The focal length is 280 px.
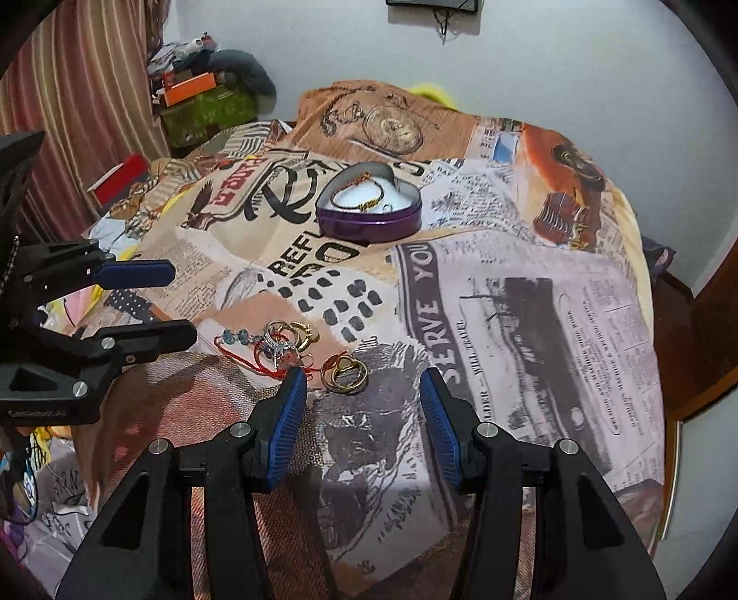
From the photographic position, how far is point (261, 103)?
136.4cm

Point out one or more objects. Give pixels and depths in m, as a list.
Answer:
- printed cloth [530,299]: 0.200 m

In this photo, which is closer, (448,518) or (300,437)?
(448,518)

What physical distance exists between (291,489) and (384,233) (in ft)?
0.71

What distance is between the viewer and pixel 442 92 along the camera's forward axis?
3.318ft

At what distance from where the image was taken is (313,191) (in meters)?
0.32

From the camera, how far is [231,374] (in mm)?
143

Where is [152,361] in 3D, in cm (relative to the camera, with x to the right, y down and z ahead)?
(-9.7, 2.6, 10.6)

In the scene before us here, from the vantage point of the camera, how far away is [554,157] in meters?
0.46

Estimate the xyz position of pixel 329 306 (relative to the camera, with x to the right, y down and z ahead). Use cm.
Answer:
(-1.9, 0.1, 18.0)

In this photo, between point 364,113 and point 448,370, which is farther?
point 364,113

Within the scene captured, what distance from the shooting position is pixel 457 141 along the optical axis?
53.6 cm

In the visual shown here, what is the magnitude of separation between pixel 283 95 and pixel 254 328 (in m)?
1.71

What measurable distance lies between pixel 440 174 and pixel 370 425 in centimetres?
33.1

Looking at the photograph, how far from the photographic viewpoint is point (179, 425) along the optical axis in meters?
0.11

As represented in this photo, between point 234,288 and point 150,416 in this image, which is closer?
point 150,416

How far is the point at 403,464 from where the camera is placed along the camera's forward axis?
0.11 meters

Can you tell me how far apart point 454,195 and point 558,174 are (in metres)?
0.34
